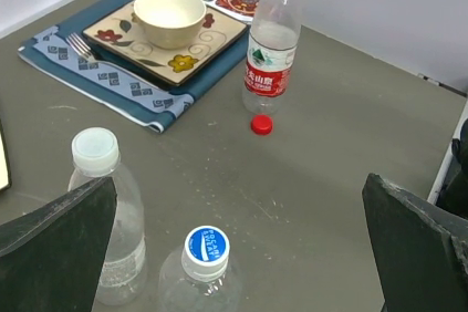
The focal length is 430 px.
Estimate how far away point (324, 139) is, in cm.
64.3
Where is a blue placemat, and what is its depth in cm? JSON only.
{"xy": [154, 107], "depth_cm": 64.6}
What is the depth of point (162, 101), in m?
0.656
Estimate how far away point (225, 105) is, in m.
0.668
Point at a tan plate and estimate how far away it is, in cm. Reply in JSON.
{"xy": [116, 31], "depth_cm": 73.9}
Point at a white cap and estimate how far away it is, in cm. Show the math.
Pixel: (94, 146)
Edges: (72, 152), (118, 152)
Size in pixels = 118 − 72 = 46 px
Real size ≈ 3.2 cm
Distance = focal length × real size ÷ size in pixels = 430 × 3.2 ÷ 46 = 29.9 cm
